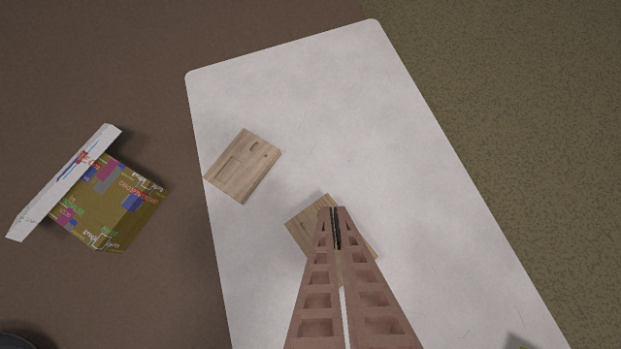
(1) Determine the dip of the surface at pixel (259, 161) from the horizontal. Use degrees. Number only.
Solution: 1
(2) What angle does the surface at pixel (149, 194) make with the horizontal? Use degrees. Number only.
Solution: 90
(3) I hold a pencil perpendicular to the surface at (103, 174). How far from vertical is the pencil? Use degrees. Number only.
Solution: 0
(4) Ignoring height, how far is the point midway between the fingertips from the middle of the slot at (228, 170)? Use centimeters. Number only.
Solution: 16
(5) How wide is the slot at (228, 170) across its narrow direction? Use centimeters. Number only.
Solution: 2
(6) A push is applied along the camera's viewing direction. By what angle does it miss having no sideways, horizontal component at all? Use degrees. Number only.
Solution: 21
